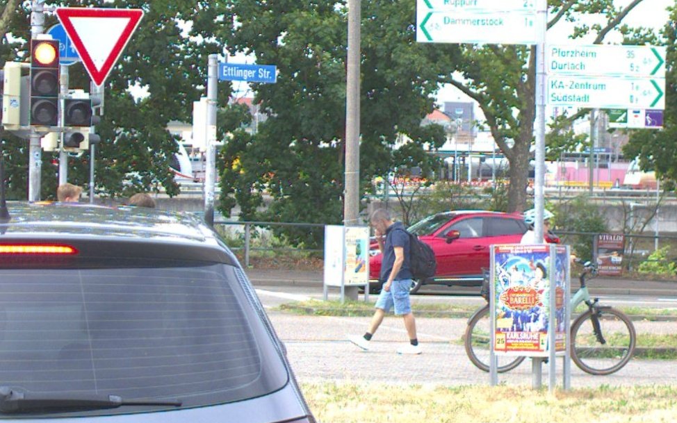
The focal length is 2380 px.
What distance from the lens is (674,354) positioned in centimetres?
2801

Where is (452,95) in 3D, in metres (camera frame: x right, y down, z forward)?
(2.29, -2.32, 48.07)

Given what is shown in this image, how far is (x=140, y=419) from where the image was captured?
17.8 feet

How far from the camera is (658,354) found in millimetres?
27952

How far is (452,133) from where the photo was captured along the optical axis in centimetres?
4783

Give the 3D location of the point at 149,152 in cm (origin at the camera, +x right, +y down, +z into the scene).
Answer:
(-403, -124, 5066)

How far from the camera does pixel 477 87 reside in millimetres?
49221

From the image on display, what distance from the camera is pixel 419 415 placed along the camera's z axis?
16.6 m

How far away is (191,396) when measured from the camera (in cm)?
672

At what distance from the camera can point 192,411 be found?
18.0 ft

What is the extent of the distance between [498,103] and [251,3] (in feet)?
19.1

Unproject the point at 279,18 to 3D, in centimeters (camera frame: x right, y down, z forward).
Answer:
(-113, -371, 4612)

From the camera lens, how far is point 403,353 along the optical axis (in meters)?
27.0
